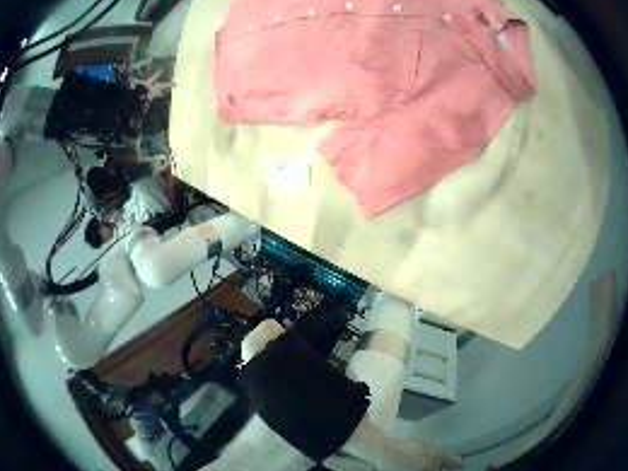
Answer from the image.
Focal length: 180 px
Give the depth of the spot at pixel (300, 175) relative to the camera. [cm]
32.8
Locate the shirt with one point.
(380, 68)
From this vantage point, how far off is the spot at pixel (179, 286) (cm)?
145.8
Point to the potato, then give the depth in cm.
no potato in this image
